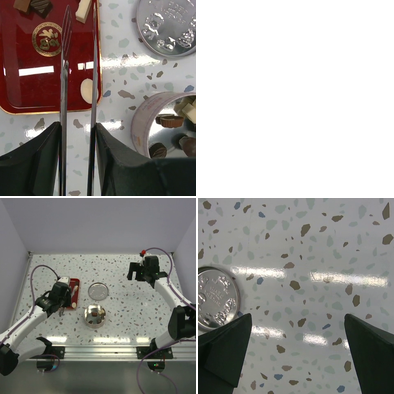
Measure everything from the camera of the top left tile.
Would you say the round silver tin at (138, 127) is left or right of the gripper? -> Right
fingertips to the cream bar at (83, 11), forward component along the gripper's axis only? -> About 17.9 centimetres
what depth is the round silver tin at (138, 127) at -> About 24.8 centimetres
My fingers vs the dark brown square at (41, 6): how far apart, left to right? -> Left by 5.9 centimetres
